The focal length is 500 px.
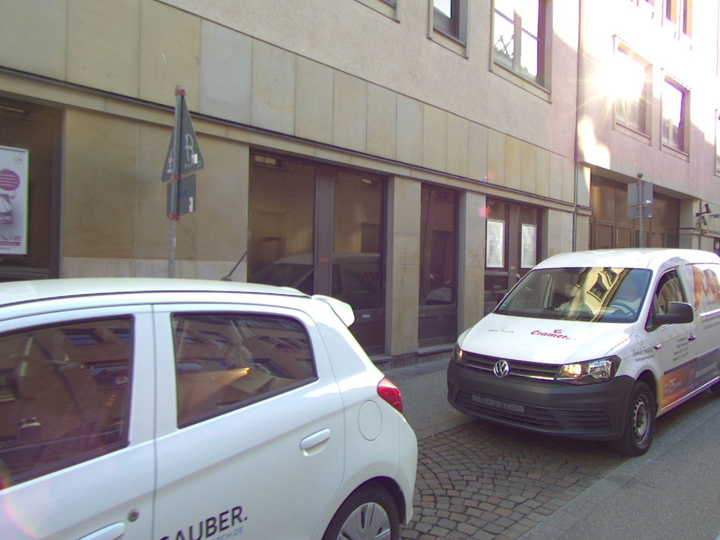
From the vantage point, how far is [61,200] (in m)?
4.38

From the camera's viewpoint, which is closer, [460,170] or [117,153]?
[117,153]

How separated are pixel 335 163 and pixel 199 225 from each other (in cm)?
217

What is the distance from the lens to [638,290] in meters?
5.43

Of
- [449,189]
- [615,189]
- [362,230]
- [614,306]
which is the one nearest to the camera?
[614,306]

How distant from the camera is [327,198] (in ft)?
21.3

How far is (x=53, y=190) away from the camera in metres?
4.31

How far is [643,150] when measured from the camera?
1344 centimetres

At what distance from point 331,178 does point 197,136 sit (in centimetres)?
190

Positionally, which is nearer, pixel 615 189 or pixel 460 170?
pixel 460 170

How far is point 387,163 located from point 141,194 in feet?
11.4

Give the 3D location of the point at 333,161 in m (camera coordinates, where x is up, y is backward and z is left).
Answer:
(1.37, -6.53, 0.35)

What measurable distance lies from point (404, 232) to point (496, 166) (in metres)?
2.74

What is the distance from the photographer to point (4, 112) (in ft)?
13.5

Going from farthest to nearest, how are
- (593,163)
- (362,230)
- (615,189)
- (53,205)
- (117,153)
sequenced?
(615,189) > (593,163) > (362,230) > (117,153) > (53,205)

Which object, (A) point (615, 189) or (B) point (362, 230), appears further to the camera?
(A) point (615, 189)

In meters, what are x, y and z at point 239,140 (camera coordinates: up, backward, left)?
(1.38, -5.49, 1.34)

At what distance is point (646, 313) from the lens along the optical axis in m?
4.50

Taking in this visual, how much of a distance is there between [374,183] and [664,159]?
11294 mm

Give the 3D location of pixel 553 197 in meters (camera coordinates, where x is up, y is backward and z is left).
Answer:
(1.46, -10.49, -4.06)

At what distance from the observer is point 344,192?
6.83 m

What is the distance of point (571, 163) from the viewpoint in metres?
11.2

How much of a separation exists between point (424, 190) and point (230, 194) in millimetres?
3455
